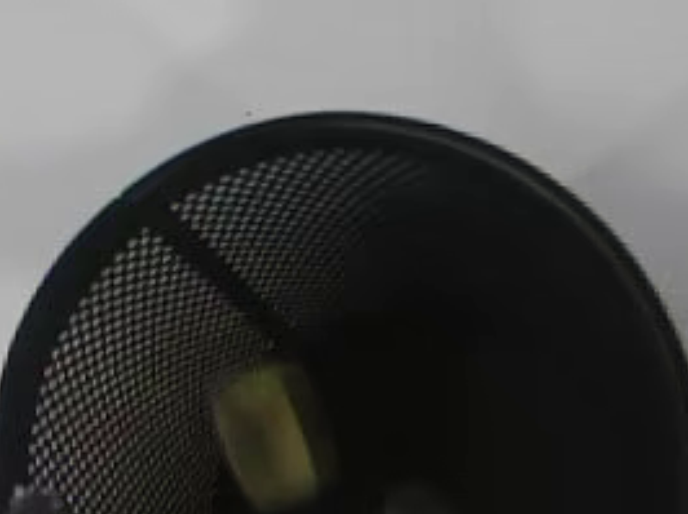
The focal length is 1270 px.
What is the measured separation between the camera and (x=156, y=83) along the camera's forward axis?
275mm

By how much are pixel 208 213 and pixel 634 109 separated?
11.5 centimetres

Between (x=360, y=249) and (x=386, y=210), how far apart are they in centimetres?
2.2

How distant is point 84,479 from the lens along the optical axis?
173 mm

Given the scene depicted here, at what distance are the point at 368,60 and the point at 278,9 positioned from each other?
0.02 m

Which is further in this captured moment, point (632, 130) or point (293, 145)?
point (632, 130)

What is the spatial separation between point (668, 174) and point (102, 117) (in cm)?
11.8

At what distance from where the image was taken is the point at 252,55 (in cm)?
27.3

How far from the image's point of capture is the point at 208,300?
194 mm

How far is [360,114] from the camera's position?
6.15 inches

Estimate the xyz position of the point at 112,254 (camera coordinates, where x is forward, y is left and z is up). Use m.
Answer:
(0.161, 0.030, 0.000)

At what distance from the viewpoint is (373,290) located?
0.755ft

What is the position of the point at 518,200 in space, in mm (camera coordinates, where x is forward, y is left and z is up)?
(153, -20, 7)

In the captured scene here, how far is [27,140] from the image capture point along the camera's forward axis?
0.28 m

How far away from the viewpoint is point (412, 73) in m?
0.27

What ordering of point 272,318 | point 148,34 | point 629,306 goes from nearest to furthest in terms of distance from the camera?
1. point 629,306
2. point 272,318
3. point 148,34

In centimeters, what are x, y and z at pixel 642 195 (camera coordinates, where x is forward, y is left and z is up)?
(25.0, -5.7, 1.2)

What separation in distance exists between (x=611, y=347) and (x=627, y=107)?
0.11m

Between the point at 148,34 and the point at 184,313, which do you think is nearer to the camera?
the point at 184,313

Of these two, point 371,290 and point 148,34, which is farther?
point 148,34

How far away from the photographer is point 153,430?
0.20m

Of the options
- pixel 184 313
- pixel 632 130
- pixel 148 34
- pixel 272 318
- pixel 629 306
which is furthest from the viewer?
pixel 148 34

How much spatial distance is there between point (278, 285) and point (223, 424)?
3.2cm
